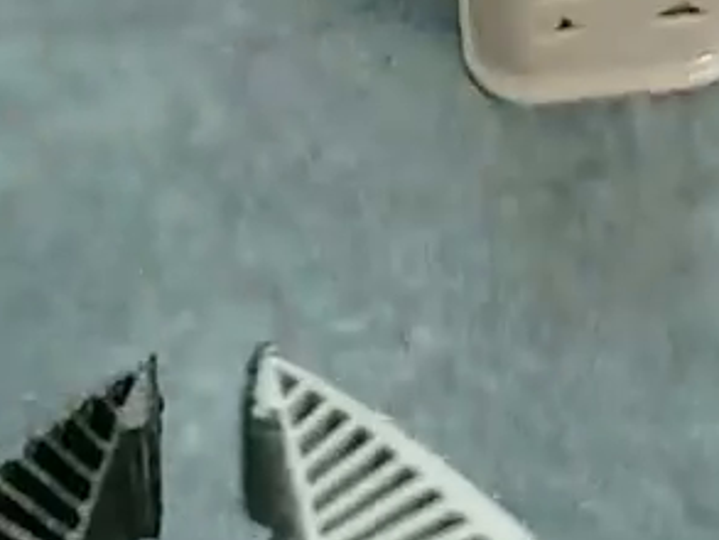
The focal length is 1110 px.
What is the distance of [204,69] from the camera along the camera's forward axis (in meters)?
0.297

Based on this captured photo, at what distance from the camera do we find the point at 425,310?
0.269m

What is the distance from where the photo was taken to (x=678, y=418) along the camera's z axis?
255mm

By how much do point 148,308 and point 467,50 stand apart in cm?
10.6

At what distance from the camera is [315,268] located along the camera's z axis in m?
0.276

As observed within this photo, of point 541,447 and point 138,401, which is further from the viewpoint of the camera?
point 541,447

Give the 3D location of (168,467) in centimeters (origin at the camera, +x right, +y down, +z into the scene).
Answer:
(-4.6, 4.7, 26.3)

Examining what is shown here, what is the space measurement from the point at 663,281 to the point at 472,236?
0.044 meters

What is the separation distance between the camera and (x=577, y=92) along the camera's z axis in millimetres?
282

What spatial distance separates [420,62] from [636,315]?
0.083 meters

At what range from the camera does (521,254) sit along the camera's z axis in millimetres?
271

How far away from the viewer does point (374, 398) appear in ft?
0.863

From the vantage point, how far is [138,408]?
0.122 meters

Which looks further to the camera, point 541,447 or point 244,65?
point 244,65

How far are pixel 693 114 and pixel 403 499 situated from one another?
0.197 metres

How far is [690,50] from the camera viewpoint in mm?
278

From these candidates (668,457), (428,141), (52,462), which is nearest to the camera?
(52,462)

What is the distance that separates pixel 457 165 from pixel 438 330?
43mm

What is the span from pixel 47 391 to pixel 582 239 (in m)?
0.136

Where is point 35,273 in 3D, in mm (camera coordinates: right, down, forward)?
(-85, 1, 285)

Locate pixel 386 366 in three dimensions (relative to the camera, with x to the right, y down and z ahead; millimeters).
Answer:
(6, 23, 266)

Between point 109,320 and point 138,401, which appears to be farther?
point 109,320

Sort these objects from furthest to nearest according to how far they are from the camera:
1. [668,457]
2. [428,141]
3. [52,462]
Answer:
[428,141], [668,457], [52,462]
